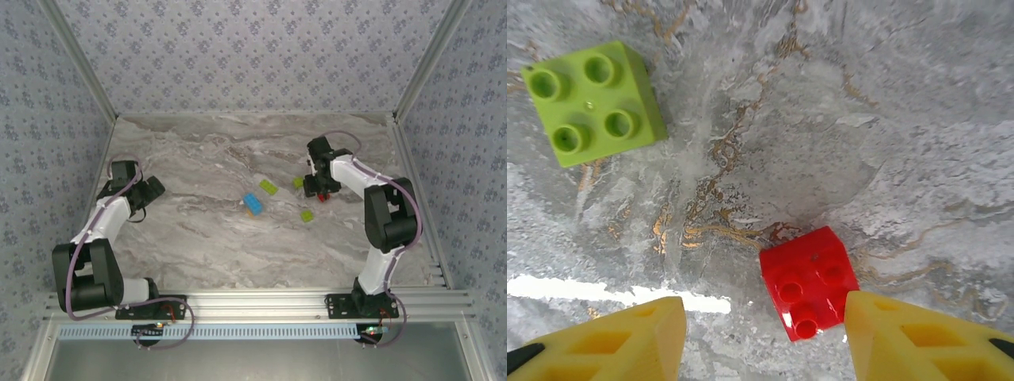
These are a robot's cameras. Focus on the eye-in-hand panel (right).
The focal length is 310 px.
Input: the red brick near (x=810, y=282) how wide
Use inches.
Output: 1.2
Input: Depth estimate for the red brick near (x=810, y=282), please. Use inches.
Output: 4.4
